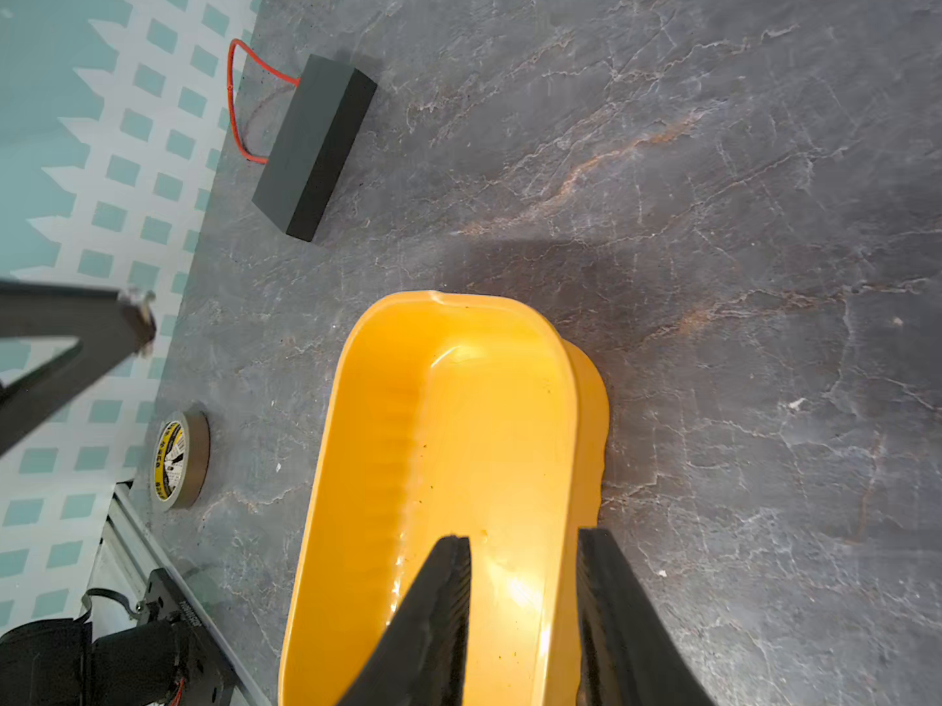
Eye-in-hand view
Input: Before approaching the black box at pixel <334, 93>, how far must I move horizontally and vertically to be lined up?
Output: left: 18 centimetres, up: 8 centimetres
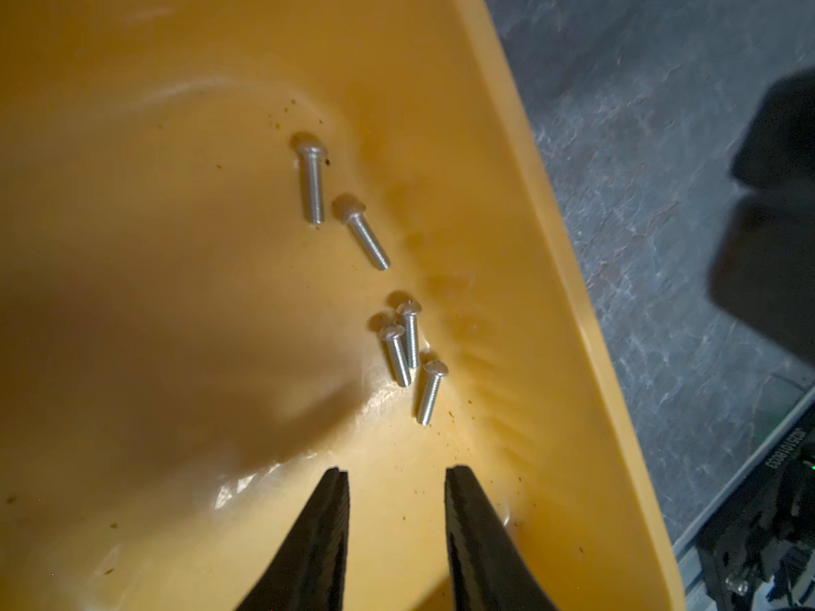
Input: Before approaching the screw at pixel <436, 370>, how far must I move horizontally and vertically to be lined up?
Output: right: 2 centimetres, up: 0 centimetres
